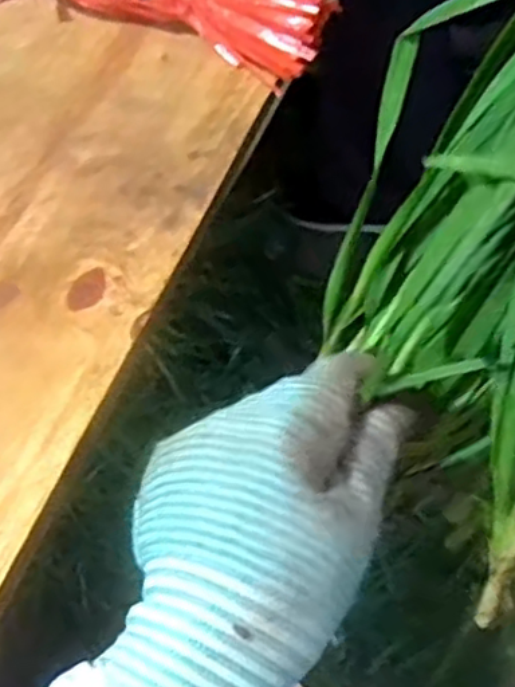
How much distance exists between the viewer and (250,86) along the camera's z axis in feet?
1.645

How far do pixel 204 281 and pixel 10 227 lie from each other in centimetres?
78.8

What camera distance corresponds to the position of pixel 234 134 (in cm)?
47.4

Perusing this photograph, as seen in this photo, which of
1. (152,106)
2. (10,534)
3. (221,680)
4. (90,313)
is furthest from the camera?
(152,106)

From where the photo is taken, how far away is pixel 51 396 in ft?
1.206

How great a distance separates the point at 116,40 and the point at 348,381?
0.361 metres

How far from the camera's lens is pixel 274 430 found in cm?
24.4

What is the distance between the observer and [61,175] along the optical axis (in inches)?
18.07

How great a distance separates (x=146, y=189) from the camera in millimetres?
449

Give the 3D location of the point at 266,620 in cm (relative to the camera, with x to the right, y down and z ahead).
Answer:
(0.2, 8.1, 23.5)

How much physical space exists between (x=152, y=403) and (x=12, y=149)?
595 mm

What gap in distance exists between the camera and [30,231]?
43.0 cm

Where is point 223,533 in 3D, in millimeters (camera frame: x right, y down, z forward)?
(-10, 56, 241)

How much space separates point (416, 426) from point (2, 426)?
0.185 m

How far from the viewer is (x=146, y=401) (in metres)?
1.037

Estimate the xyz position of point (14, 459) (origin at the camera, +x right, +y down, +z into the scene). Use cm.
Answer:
(-10.5, 5.0, 34.8)

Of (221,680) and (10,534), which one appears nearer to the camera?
(221,680)

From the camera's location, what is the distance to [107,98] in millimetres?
498

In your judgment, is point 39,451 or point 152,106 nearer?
point 39,451

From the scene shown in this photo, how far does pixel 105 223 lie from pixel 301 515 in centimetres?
24.4

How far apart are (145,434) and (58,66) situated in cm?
57.7

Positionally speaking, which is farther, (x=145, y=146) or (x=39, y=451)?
(x=145, y=146)

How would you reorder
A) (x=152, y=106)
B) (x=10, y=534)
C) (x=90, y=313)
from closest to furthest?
1. (x=10, y=534)
2. (x=90, y=313)
3. (x=152, y=106)
